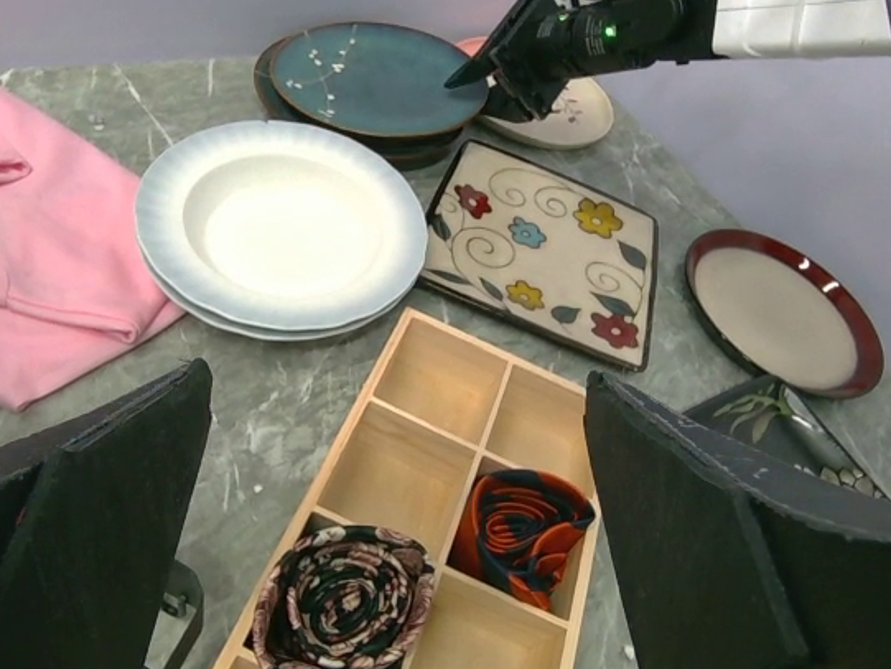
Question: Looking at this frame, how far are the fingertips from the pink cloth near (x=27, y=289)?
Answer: 0.357 m

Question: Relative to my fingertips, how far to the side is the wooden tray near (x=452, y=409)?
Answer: right by 0.025 m

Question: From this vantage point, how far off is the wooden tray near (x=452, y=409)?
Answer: 0.457 m

